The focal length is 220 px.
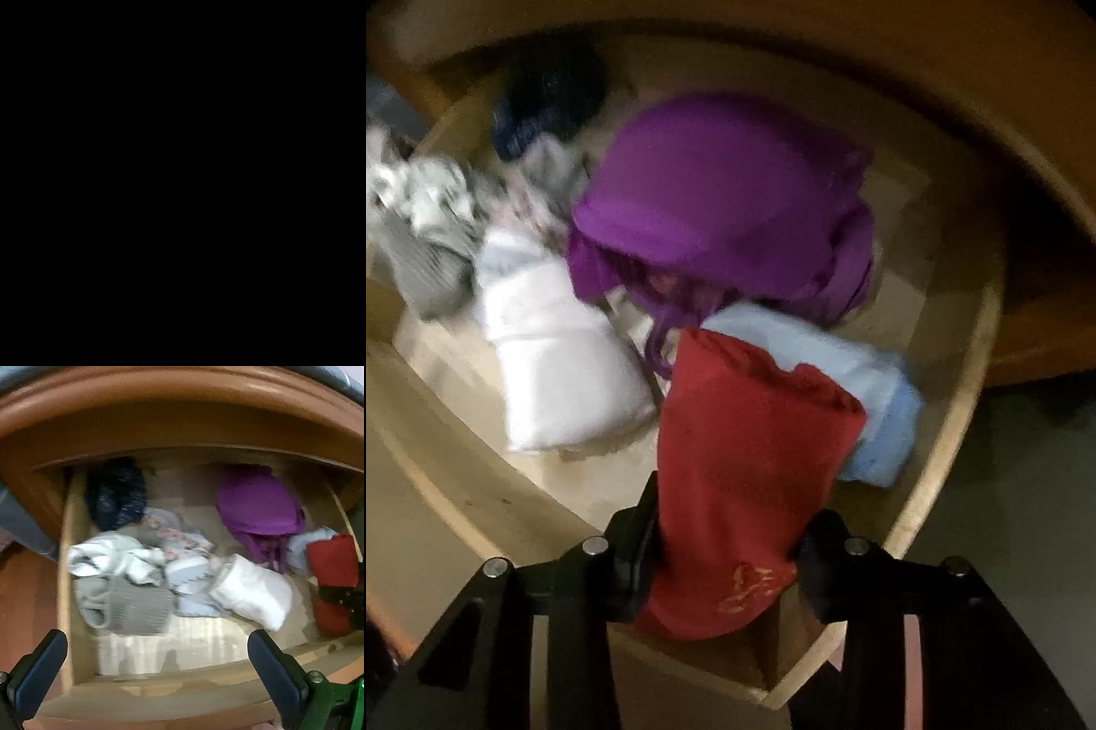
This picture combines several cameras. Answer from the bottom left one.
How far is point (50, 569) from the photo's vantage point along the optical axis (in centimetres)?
50.9

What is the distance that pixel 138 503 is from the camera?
0.259 meters

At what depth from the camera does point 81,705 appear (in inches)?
4.36

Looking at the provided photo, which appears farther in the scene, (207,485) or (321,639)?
(207,485)

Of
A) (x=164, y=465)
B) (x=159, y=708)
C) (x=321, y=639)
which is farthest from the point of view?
(x=164, y=465)

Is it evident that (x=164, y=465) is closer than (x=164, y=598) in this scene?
No

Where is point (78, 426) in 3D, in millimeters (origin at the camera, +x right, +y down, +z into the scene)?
(-68, -87, 121)

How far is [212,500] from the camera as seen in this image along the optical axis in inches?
12.33

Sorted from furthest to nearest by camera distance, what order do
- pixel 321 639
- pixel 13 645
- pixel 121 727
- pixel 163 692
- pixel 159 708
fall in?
pixel 13 645 → pixel 321 639 → pixel 163 692 → pixel 159 708 → pixel 121 727

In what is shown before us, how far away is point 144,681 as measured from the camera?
6.65 inches

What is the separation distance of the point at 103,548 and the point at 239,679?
0.159 metres

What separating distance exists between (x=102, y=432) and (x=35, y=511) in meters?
0.122

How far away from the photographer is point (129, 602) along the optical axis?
177mm

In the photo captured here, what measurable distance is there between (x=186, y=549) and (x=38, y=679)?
0.194 meters

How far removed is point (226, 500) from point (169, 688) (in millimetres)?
202

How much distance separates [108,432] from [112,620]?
14.9 cm

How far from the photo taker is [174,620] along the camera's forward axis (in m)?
0.238

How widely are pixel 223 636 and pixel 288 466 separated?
303 mm

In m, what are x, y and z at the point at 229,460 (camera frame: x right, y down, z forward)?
(0.077, -0.139, 0.320)

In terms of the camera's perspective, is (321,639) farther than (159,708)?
Yes

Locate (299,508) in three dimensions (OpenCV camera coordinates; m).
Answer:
(0.157, -0.055, 0.255)

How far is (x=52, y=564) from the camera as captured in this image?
515 millimetres

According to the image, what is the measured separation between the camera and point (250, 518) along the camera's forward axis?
225 mm
